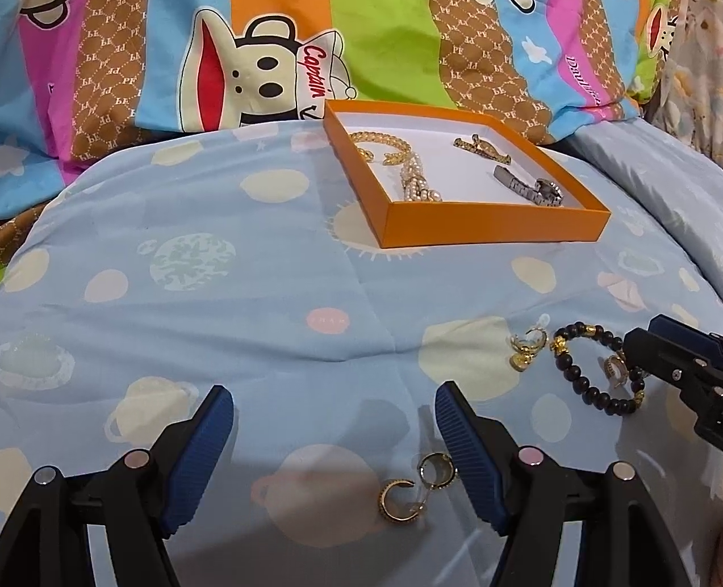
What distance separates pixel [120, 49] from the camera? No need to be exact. 29 cm
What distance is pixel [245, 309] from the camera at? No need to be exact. 16 cm
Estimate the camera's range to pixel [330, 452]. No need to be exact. 12 cm
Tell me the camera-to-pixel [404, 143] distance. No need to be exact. 30 cm
